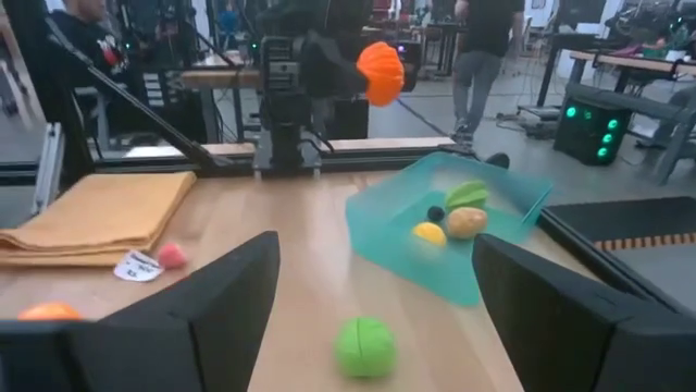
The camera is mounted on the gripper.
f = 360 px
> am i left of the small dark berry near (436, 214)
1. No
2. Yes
2
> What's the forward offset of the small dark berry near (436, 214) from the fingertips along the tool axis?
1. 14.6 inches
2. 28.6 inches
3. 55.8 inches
1
